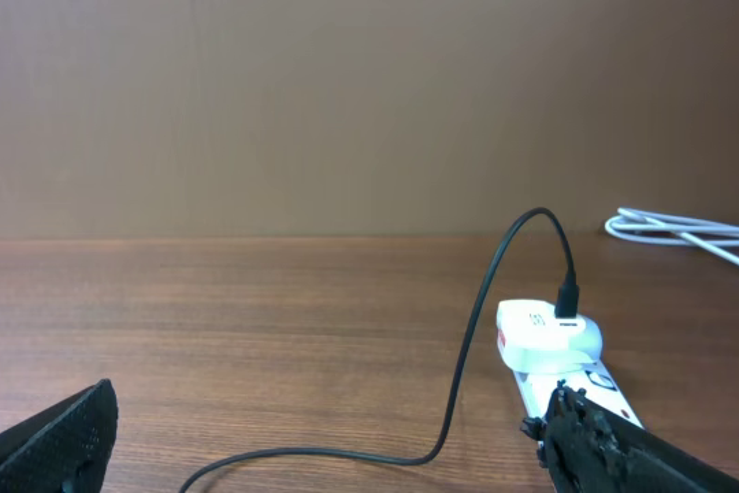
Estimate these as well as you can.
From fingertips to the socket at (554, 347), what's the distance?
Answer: Something like 10.9 in.
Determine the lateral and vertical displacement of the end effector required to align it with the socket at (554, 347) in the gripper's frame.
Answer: Move the gripper 6.3 in right and 5.0 in down.
